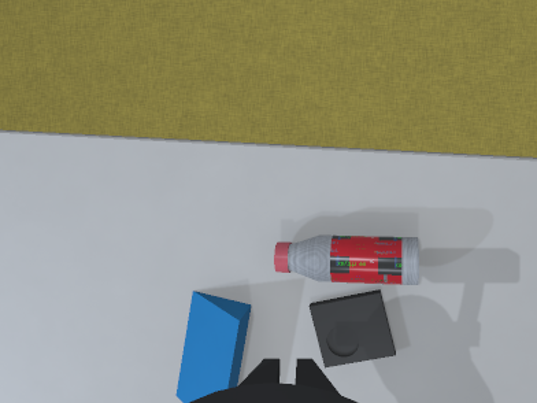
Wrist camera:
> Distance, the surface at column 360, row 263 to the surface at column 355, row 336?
9.5 cm.
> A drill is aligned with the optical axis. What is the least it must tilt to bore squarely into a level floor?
16°.
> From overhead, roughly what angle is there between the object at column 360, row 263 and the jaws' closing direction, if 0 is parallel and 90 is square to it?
0°.
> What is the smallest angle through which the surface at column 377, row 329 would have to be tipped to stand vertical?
90°.
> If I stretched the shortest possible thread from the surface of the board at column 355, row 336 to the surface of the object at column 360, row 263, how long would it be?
1.6 cm.
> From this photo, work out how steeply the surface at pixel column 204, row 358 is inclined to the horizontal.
33°.
